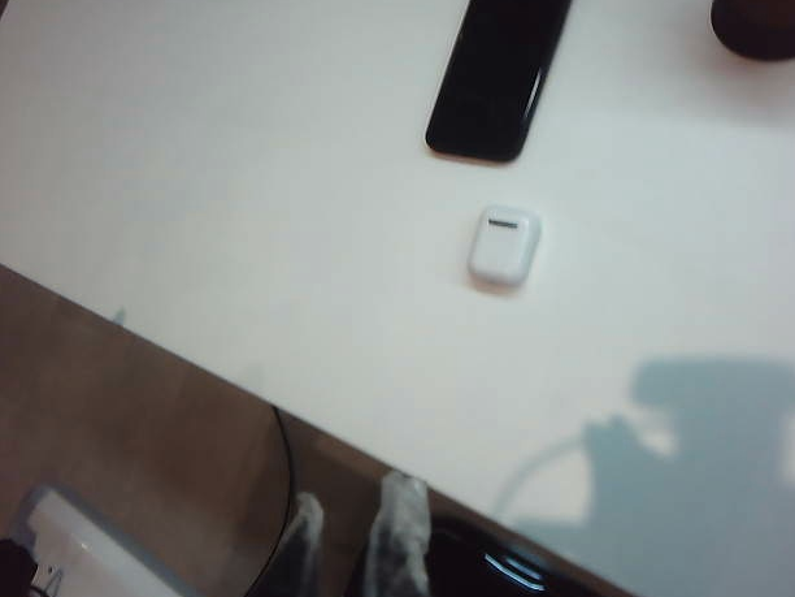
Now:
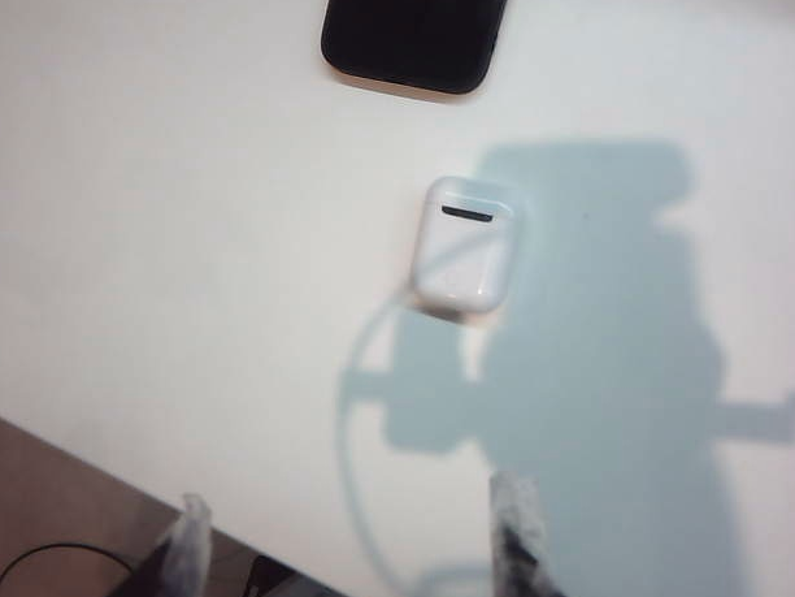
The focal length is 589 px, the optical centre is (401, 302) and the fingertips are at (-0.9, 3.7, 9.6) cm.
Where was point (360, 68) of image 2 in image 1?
[447, 148]
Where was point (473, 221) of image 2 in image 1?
[506, 228]
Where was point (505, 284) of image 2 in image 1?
[526, 268]
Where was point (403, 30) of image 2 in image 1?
[474, 127]
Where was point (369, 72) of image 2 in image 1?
[452, 150]
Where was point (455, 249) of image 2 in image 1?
[495, 243]
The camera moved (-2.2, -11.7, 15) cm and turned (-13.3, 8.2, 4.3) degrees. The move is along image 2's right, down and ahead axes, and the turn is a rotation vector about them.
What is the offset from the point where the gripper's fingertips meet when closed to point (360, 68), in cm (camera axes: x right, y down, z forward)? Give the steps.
Same point in image 1: (447, 148)
Lens distortion: small
Corrected for the turn = (447, 148) rotated by (13.3, -8.2, -4.3) degrees = (344, -11)
Parallax in y = -11 - 68 = -79 px
Pixels from centre = -11 - 302 = -313 px
Depth = (focal length · move down - pixels from centre · move ahead) / parallax = (589 · (-11.7) - (-313) · 15) / (-79) = (-6891.3 - (-4695)) / (-79) = -2196.3 / (-79) = 27.8 cm
Right of the camera = (x - centre x) · depth / focal length = (360 - 401) · 27.8 / 589 = -1.9 cm
Down from the camera = (y - centre y) · depth / focal length = (68 - 302) · 27.8 / 589 = -11.0 cm
Offset = (right, down, depth) - fingertips = (-1.9, -11.0, 27.8) - (-0.9, 3.7, 9.6) = (-1.0, -14.7, 18.2) cm
Would the fingertips close on that exact spot? no
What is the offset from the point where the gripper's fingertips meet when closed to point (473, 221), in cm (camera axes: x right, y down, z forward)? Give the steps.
Same point in image 1: (506, 228)
Lens distortion: small
Corrected for the turn = (506, 228) rotated by (13.3, -8.2, -4.3) degrees = (413, 79)
Parallax in y = 79 - 221 = -142 px
Pixels from centre = 79 - 302 = -223 px
Depth = (focal length · move down - pixels from centre · move ahead) / parallax = (589 · (-11.7) - (-223) · 15) / (-142) = (-6891.3 - (-3345)) / (-142) = -3546.3 / (-142) = 25.0 cm
Right of the camera = (x - centre x) · depth / focal length = (473 - 401) · 25.0 / 589 = 3.1 cm
Down from the camera = (y - centre y) · depth / focal length = (221 - 302) · 25.0 / 589 = -3.4 cm
Offset = (right, down, depth) - fingertips = (3.1, -3.4, 25.0) - (-0.9, 3.7, 9.6) = (4.0, -7.1, 15.4) cm
Would the fingertips close on that exact spot? no
